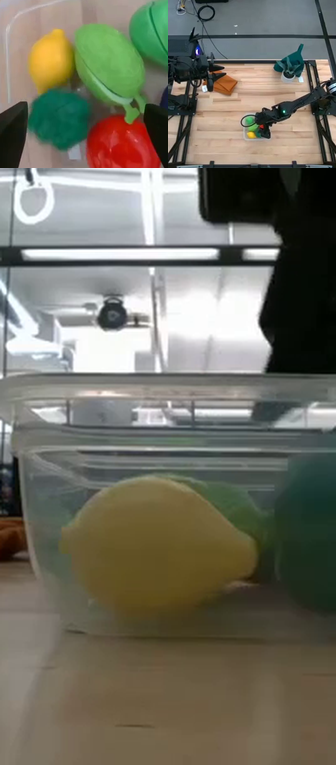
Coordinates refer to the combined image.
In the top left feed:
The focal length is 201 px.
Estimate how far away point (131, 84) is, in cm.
14.4
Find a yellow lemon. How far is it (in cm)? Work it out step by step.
Pixel: (50, 59)
Edges: (40, 38), (62, 84)
Span in pixels = sqrt((62 - 40)**2 + (84 - 38)**2) = 51 px
Physical span ~ 4.3 cm
Distance from the camera = focal length * physical span / span in pixels = 201 * 4.3 / 51 = 16.9 cm
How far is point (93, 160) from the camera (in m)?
0.14
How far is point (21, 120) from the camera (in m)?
0.09
